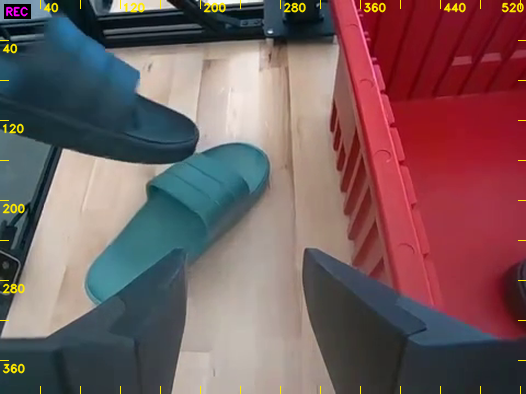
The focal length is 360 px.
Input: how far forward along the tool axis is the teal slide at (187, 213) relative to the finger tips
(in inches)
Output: About 10.7 inches
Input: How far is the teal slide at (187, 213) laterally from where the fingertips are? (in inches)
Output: 1.7 inches to the left
